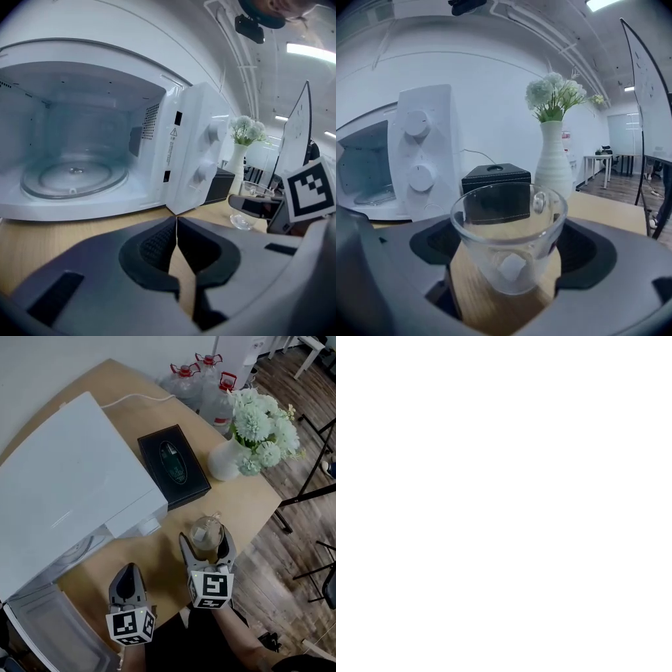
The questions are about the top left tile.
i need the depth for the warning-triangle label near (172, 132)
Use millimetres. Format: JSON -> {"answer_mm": 157}
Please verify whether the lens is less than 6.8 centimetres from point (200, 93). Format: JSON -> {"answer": false}
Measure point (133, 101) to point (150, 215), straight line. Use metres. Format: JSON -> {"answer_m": 0.263}
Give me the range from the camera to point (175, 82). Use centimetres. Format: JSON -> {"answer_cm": 12.8}
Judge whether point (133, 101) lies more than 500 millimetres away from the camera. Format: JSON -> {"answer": false}
